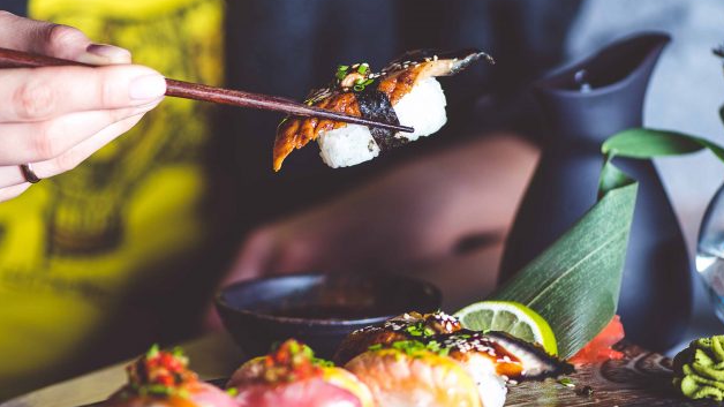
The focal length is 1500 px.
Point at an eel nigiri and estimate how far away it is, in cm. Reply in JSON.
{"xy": [462, 351], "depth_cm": 52.8}
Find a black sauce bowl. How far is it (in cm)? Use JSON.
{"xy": [316, 307], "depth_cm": 62.8}
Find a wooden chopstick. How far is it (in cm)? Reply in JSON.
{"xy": [7, 58], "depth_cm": 50.4}
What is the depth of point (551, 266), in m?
0.589
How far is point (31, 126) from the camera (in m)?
0.505
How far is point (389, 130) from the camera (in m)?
0.586
